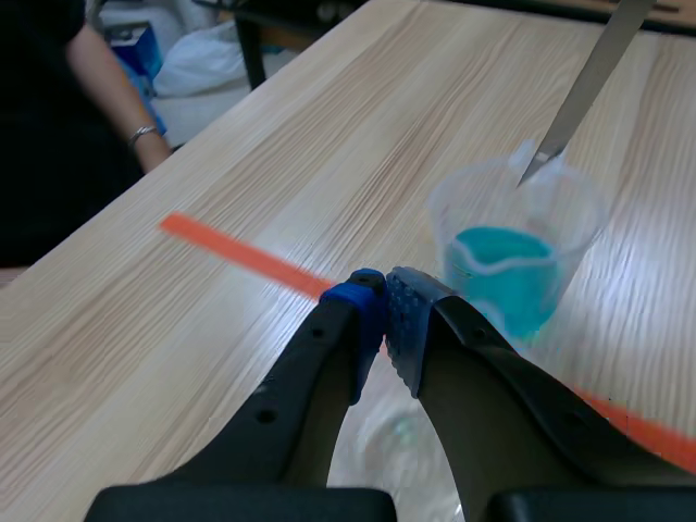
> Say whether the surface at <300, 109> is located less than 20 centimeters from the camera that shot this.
Nope.
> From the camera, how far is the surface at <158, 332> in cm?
31.3 centimeters.
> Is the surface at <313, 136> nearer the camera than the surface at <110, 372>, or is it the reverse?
The surface at <110, 372>.
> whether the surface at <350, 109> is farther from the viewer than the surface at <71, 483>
Yep.
